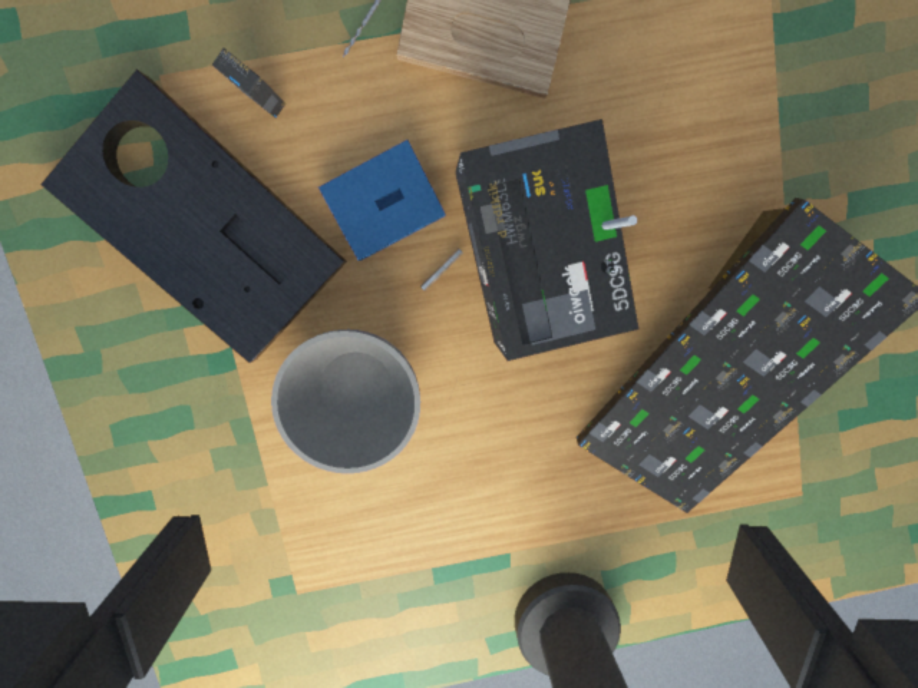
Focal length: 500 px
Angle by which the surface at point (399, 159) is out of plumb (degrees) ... 90
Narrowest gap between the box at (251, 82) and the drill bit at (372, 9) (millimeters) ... 52
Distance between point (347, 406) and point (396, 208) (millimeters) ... 158
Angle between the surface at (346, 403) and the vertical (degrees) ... 90
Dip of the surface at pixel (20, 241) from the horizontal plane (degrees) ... 0
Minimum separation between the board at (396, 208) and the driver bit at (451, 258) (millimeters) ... 25
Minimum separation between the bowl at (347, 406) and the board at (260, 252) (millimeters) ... 24
